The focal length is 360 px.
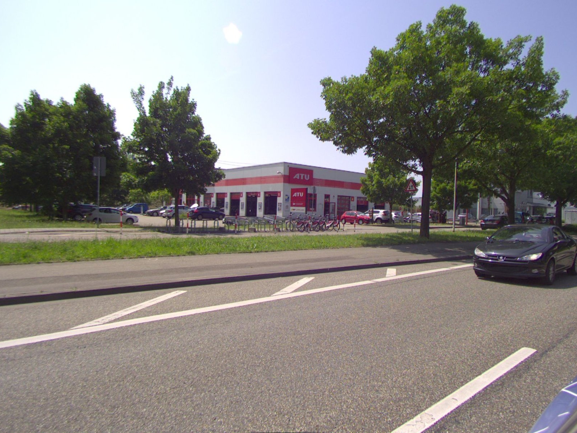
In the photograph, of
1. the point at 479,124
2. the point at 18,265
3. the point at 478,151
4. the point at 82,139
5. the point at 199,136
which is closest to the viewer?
the point at 18,265

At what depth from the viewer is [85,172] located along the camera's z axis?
23.0 meters

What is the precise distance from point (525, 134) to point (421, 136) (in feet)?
15.0

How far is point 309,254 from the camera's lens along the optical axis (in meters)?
11.6

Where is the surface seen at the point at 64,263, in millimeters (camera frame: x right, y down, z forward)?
(-5419, 1094, 8629)

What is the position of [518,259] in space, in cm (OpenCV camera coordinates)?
(536, 96, 841)

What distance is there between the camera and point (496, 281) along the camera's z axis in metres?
8.42

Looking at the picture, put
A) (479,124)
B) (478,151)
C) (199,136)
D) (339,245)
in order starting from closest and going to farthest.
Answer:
(339,245) → (479,124) → (478,151) → (199,136)

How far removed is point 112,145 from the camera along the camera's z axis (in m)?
25.4

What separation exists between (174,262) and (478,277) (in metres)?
7.76

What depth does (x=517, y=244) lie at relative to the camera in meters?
8.64

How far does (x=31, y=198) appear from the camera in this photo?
22902 millimetres

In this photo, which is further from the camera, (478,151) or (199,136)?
(199,136)

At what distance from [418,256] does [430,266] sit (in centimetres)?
170

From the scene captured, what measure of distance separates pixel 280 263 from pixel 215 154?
12.8 m

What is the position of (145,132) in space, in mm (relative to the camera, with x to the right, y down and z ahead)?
(-8010, -4532, 20002)

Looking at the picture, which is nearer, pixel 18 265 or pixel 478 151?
pixel 18 265

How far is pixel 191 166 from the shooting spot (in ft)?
74.6

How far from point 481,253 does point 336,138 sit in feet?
31.4

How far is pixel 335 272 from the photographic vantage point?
9.60m

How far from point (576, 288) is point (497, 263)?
1.55 meters

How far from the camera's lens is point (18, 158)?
72.1 ft

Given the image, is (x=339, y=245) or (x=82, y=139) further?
(x=82, y=139)
